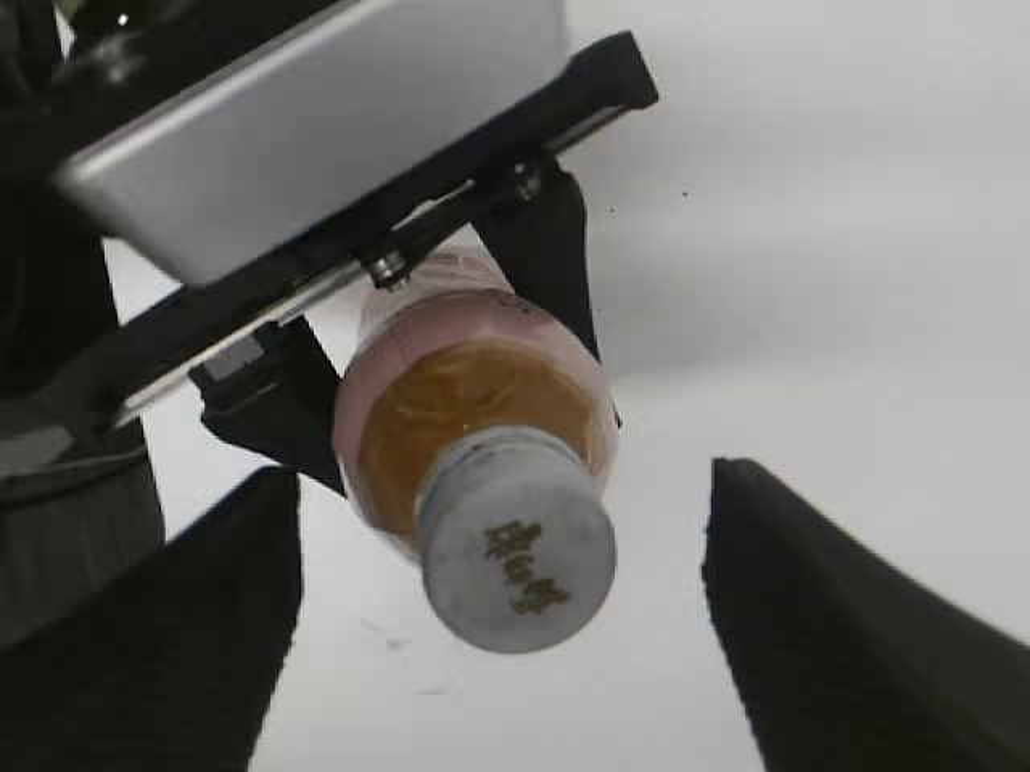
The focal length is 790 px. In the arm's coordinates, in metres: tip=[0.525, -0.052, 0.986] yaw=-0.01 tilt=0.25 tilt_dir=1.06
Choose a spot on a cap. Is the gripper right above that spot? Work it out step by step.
Cap: at (517, 539)
Going straight down, the gripper lands at: (511, 522)
Gap right in the image ≈ 0.000 m
Gap up in the image ≈ 0.002 m
Image right, in the arm's axes = (cos(yaw), sin(yaw)) = (cos(-0.01), sin(-0.01)) = (1.000, -0.010)
Image up, in the arm's axes = (-sin(yaw), cos(yaw)) = (0.010, 1.000)
Move = gap right · image right + gap up · image up = 0.000 · (1.000, -0.010) + 0.002 · (0.010, 1.000) = (0.000, 0.002) m
New position = tip + move = (0.525, -0.052) + (0.000, 0.002) = (0.525, -0.050) m
Length of the move = √(0.000² + 0.002²) = 0.002 m
Lined up (within 0.02 m)? 0.002 < 0.02, so yes
